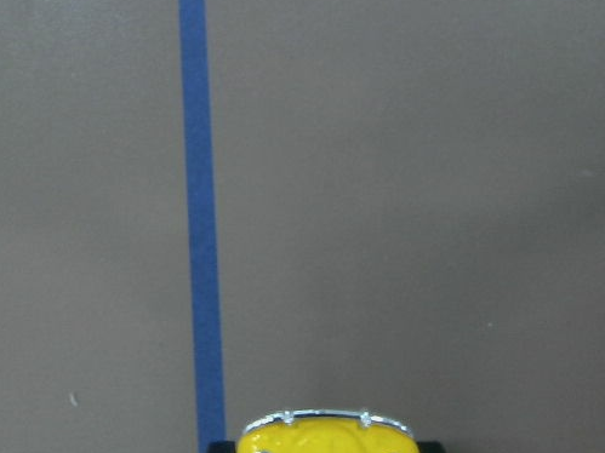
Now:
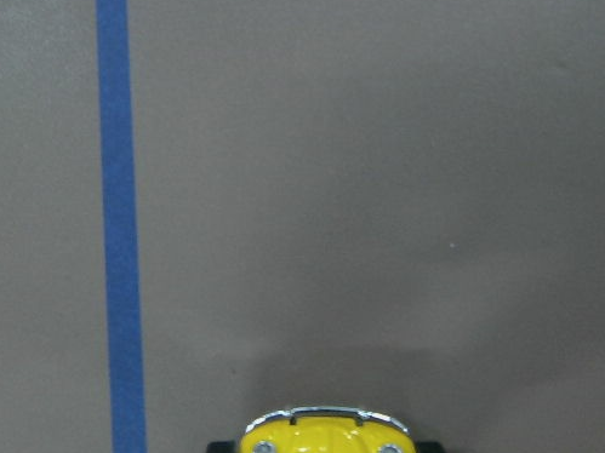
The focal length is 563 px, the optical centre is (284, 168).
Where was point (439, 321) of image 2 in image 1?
[478, 387]
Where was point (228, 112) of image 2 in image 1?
[297, 200]
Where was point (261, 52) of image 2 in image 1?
[325, 148]
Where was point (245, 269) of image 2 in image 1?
[311, 337]
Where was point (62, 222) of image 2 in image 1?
[155, 292]
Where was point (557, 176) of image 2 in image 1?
[582, 263]
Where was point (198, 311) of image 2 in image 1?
[271, 372]
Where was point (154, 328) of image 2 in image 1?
[234, 386]
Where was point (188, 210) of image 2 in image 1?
[262, 285]
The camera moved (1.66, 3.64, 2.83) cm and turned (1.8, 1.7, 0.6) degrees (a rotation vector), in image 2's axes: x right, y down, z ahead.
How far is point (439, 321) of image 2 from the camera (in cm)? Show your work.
Match in image 1: (478, 387)
Lens distortion: small
Corrected for the turn = (478, 387) rotated by (-1.8, -1.7, -0.6) degrees = (464, 403)
Shift in y = 403 − 321 = 82 px
Pixels from centre = 403 − 168 = 235 px
Depth = (focal length × move down − pixels from centre × move ahead) / shift = (563 × 3.64 − 235 × 2.83) / 82 = (2049.32 − 665.05) / 82 = 1384.27 / 82 = 16.9 cm
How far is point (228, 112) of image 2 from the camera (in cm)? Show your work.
Match in image 1: (297, 200)
Lens distortion: small
Corrected for the turn = (297, 200) rotated by (-1.8, -1.7, -0.6) degrees = (281, 218)
Shift in y = 218 − 112 = 106 px
Pixels from centre = 218 − 168 = 50 px
Depth = (focal length × move down − pixels from centre × move ahead) / shift = (563 × 3.64 − 50 × 2.83) / 106 = (2049.32 − 141.5) / 106 = 1907.82 / 106 = 18.0 cm
